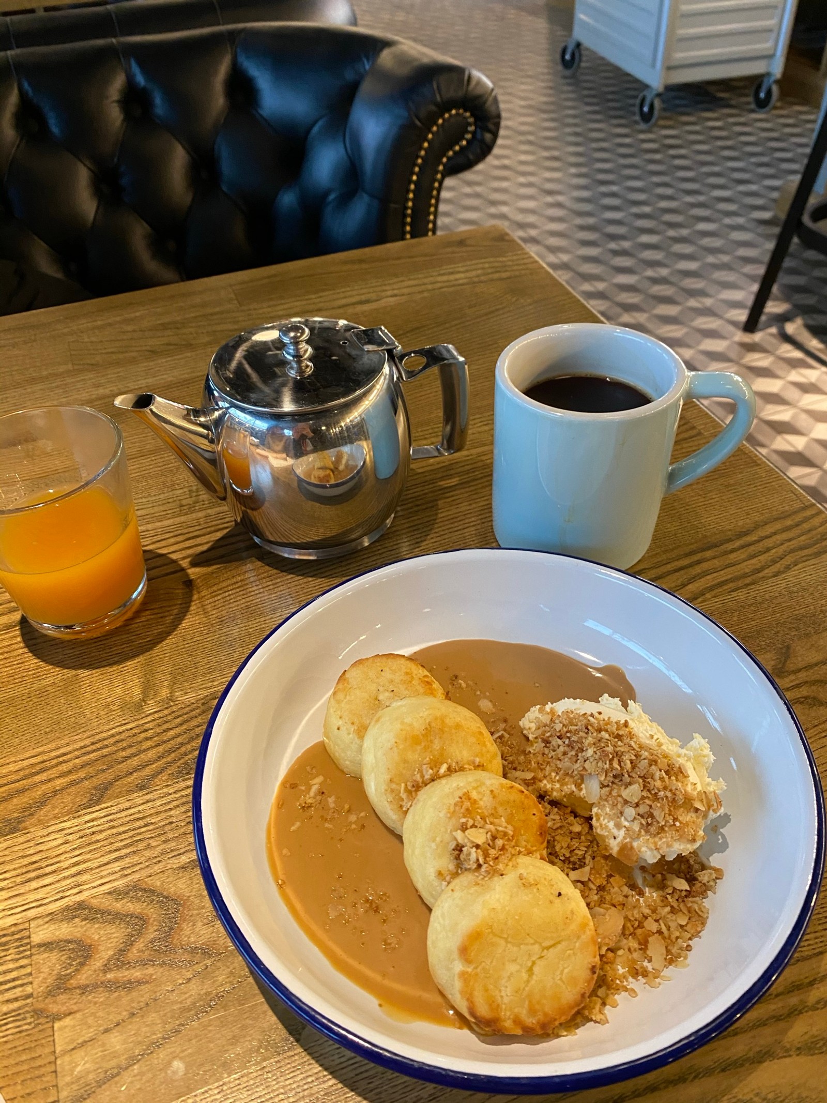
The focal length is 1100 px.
The stack of syrniki — real length?
~15.4 cm
Does the stack of syrniki measure less than 3 cm from side to side?
no
If I set the stainless steel teapot beside the teapot lid, which one is bigger?
the stainless steel teapot
Please work out how wide the caramel sauce is.
~14.6 cm
How far into the scene is the stack of syrniki, counting from the camera?
~40.8 cm
